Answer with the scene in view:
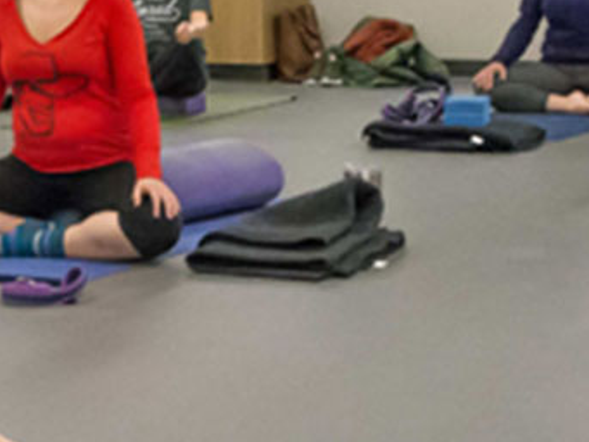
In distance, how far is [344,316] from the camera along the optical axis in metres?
3.97

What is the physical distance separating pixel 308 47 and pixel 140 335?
20.1ft

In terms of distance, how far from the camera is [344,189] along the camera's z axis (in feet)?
15.4

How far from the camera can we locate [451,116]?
691cm

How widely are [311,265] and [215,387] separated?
101 centimetres

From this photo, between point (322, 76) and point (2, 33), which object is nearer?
point (2, 33)

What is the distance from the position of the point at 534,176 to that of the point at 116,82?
202 centimetres

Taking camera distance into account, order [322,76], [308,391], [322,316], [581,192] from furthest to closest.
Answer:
1. [322,76]
2. [581,192]
3. [322,316]
4. [308,391]

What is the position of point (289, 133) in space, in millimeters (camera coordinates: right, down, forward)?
(-21, -360, 7354)

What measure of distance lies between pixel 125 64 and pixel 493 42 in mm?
5540

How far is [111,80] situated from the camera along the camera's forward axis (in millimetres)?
4502

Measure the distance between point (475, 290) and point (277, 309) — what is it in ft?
1.67

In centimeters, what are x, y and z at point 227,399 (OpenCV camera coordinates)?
(-13, 33, 330)

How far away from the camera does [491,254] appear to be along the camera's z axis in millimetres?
4676

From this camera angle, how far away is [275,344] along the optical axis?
3.72 meters

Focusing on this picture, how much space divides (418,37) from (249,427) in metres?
6.99

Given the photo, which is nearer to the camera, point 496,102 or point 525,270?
point 525,270

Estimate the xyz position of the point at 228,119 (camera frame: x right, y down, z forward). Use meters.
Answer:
(-0.29, -0.45, 7.86)

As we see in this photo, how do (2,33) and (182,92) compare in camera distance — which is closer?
(2,33)

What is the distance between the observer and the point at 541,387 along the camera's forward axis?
11.0 ft

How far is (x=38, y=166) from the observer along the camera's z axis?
4672mm

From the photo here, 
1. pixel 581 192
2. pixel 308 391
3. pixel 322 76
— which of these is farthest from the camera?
pixel 322 76

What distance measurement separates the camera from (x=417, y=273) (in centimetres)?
444
